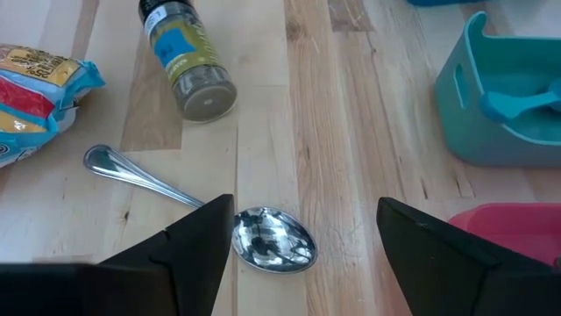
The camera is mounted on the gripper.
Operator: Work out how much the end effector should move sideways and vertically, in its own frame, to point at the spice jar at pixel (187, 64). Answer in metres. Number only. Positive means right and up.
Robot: -0.075, 0.048
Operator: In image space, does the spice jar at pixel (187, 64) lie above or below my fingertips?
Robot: above
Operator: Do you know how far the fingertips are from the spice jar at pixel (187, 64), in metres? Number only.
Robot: 0.139
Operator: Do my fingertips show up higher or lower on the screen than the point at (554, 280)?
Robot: higher
